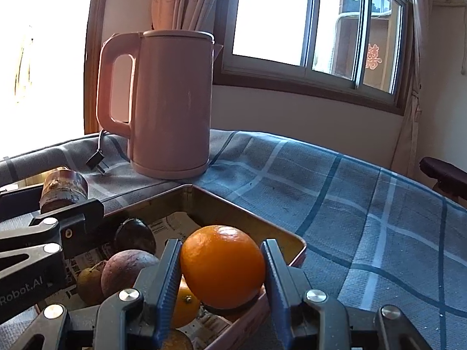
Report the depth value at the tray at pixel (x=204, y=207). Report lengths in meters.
It's roughly 0.279 meters from the lens.
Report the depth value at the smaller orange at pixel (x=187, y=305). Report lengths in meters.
It's roughly 0.128 meters from the lens.
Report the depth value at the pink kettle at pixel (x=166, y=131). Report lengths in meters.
It's roughly 0.375 meters from the lens.
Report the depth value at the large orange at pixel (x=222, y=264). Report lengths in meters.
It's roughly 0.095 meters from the lens.
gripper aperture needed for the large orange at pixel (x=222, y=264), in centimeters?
About 3.3 centimeters across.
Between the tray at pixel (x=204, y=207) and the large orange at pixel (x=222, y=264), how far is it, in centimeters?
Best guess: 18.5 centimeters.
